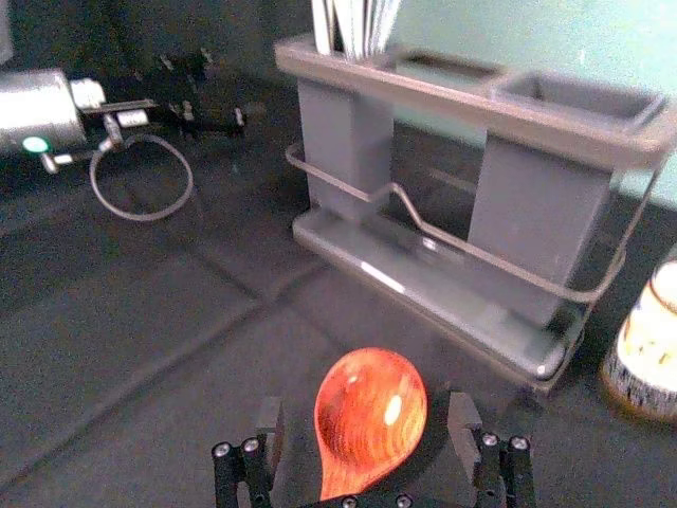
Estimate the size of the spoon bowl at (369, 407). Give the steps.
True size ~ 6.9 cm
Edges: (364, 348), (377, 480)
Size in pixels = sqrt((377 - 364)**2 + (480 - 348)**2) = 133 px
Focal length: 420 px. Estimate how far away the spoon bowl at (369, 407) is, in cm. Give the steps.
Depth = focal length * true size / size in pixels = 420 * 6.9 / 133 = 21.8 cm
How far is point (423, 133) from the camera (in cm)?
56.2
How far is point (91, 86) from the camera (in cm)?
32.5
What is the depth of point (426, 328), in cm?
29.7
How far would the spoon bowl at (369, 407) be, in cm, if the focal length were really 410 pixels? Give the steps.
Depth = focal length * true size / size in pixels = 410 * 6.9 / 133 = 21.3 cm
